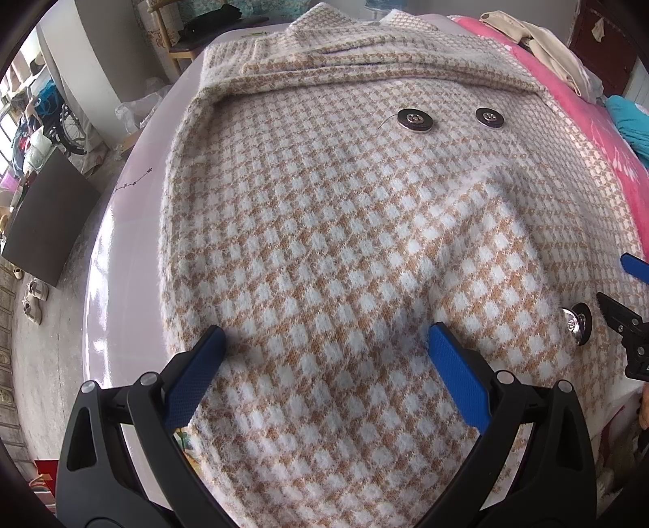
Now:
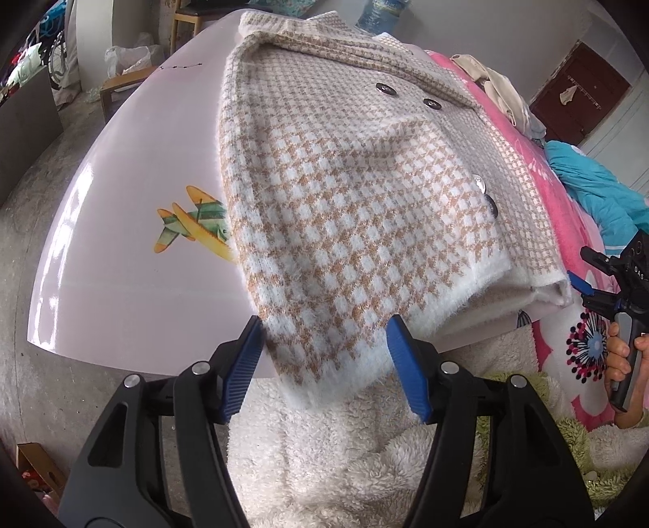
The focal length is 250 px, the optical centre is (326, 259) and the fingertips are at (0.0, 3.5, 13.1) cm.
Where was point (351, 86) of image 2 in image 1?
[356, 137]
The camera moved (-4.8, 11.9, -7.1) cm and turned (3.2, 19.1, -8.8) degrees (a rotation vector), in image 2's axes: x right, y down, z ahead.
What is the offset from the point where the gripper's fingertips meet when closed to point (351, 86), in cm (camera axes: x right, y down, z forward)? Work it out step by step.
In image 1: (356, 137)
Lens distortion: too large to triangulate
Depth ≈ 23.2 cm
Right of the camera ≈ 2.8 cm
Down from the camera ≈ -19.4 cm
Offset = (right, down, depth) - fingertips = (2.8, -19.4, 23.2) - (0.0, 3.5, 13.1) = (2.8, -22.9, 10.1) cm
Would closing now pinch that exact spot? no
